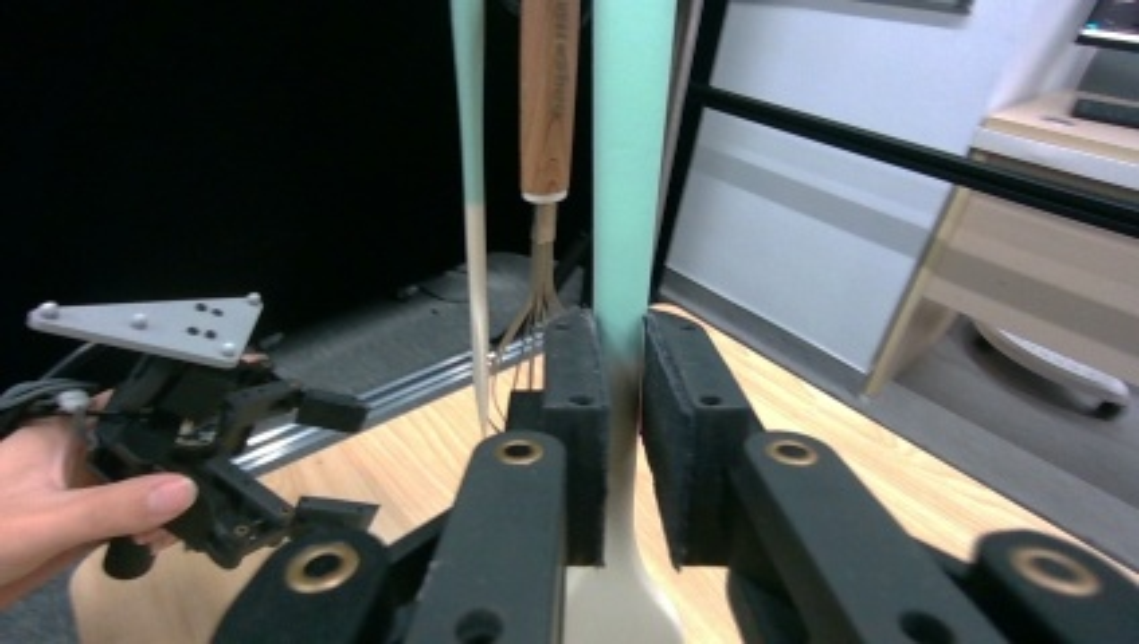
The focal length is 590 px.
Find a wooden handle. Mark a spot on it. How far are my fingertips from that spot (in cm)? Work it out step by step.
Where the fingertips would meet: at (614, 355), depth ≈ 11.2 cm
Wooden handle: at (546, 135), depth ≈ 19.1 cm
Ahead = object depth - fingertip depth = 19.1 - 11.2 = 7.9 cm
Right of the fingertips ≈ -1.6 cm
Down from the fingertips ≈ -6.7 cm
Distance = sqrt(ahead^2 + right^2 + down^2) = sqrt(7.9^2 + (-1.6)^2 + (-6.7)^2) = 10.5 cm
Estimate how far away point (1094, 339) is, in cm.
116.1
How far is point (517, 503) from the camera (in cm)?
6.1
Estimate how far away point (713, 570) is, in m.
0.411
